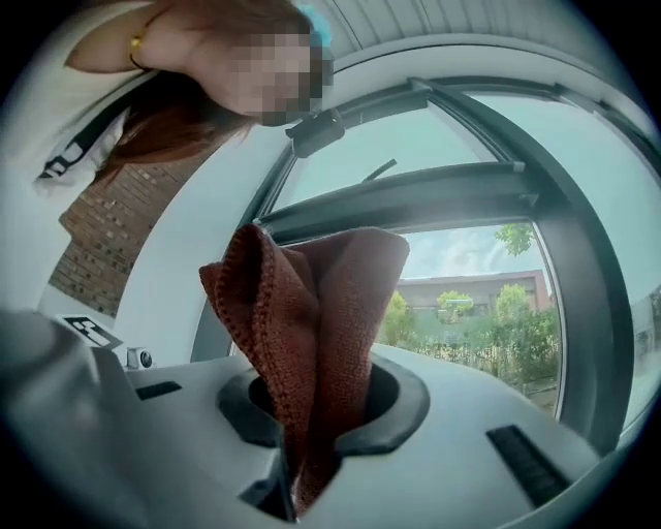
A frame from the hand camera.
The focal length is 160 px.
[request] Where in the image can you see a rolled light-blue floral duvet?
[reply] Not in this picture
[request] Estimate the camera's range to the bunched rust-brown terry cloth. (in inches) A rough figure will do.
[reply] 3 inches
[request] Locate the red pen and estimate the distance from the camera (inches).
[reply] Not visible
